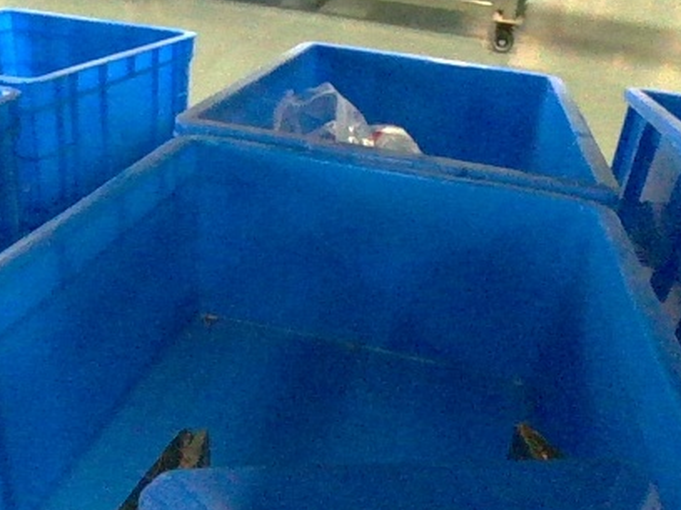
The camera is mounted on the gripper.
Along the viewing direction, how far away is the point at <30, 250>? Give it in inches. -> 13 inches
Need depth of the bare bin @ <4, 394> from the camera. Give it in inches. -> 12 inches
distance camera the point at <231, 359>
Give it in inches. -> 21 inches
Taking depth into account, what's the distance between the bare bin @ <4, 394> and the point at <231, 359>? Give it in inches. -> 9 inches
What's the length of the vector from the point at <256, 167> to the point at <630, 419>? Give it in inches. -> 13 inches
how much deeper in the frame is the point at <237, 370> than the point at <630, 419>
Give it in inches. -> 8 inches
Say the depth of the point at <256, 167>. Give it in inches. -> 20 inches
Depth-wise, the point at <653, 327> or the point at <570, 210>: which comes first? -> The point at <653, 327>
